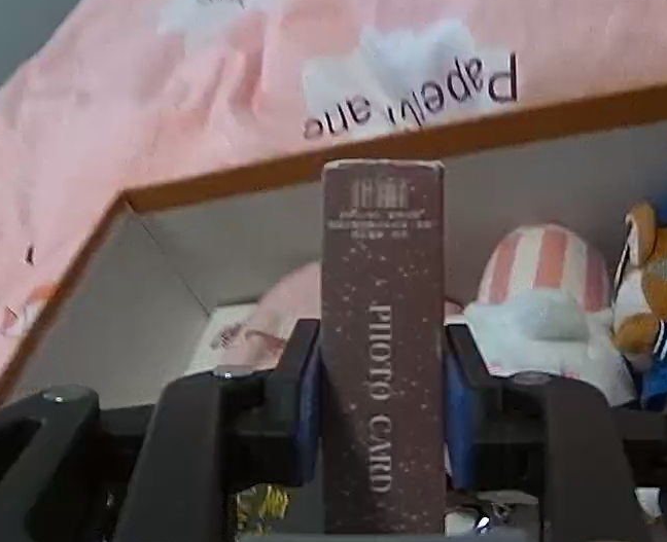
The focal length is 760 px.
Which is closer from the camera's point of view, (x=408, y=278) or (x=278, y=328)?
(x=408, y=278)

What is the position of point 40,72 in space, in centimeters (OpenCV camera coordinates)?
(-29.4, -18.8, 70.9)

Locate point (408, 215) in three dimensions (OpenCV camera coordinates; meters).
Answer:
(0.013, -0.009, 0.131)

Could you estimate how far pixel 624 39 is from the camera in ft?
1.143

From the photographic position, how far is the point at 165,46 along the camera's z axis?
60.8 cm

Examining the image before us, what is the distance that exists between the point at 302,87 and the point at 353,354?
36.3 centimetres

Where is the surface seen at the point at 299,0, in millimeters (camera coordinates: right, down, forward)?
(-24, -176, 483)

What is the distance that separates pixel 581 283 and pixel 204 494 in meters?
0.238

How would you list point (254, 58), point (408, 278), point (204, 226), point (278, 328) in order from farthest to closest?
point (254, 58), point (204, 226), point (278, 328), point (408, 278)

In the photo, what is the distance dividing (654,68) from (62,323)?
0.305 meters

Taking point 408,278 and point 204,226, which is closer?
point 408,278

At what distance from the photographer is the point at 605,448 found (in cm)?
8.0

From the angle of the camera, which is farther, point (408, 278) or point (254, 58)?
point (254, 58)

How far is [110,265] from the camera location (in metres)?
0.367

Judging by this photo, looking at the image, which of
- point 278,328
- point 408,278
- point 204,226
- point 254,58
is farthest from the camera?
point 254,58

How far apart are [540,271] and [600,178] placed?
4.4cm

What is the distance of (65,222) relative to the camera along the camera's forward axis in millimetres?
543

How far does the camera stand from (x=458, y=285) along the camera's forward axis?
34.8cm

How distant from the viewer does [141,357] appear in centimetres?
37.9

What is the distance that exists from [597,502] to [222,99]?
1.519ft

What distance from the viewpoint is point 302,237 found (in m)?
0.361

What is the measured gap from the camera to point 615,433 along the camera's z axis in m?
0.084

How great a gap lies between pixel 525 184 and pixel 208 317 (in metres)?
0.203
